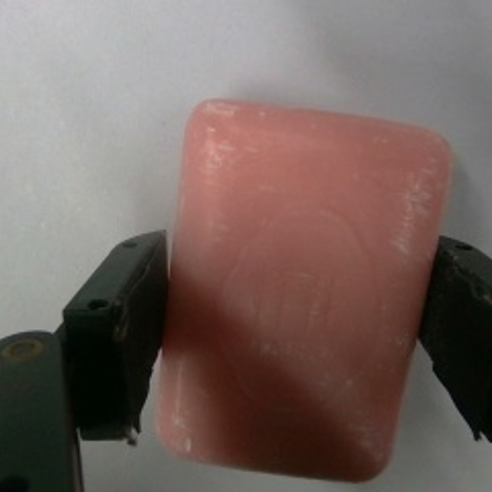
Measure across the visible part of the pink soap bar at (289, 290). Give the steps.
Physical size ≈ 4.7 cm
Edges: (170, 276), (421, 307)
Apparent size = √((421 − 170)² + (307 − 276)²) = 253 px
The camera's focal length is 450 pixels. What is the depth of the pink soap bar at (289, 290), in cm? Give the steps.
Distance from the camera = focal length × physical size / apparent size = 450 × 4.7 / 253 = 8.4 cm
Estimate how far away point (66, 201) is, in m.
0.116
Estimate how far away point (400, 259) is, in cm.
7.9
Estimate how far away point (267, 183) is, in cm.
7.8
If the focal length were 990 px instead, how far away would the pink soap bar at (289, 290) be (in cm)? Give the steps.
Distance from the camera = focal length × physical size / apparent size = 990 × 4.7 / 253 = 18.4 cm
